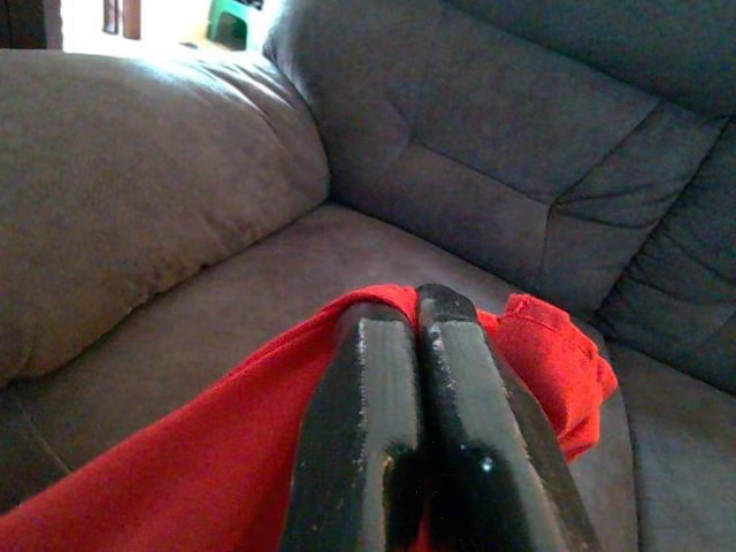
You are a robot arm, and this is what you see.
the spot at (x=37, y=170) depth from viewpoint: 0.329 meters
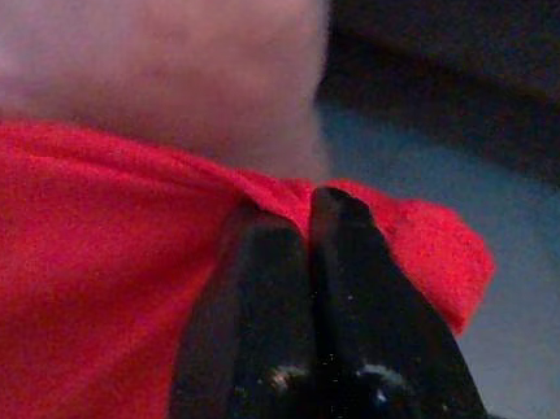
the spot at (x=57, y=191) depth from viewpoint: 0.106 meters
